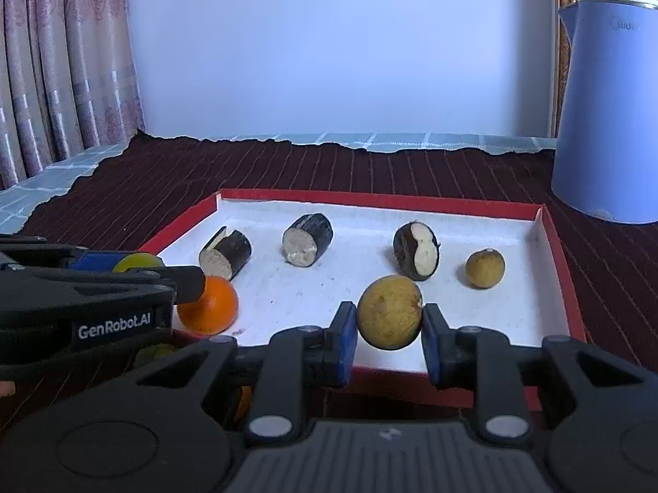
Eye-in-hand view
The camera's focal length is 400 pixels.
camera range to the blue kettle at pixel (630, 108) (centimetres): 33.2
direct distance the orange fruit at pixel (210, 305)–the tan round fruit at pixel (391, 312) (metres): 0.157
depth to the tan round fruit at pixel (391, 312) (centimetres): 12.7
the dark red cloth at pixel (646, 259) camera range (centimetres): 29.9
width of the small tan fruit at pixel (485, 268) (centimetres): 3.0
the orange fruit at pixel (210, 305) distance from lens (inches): 9.1
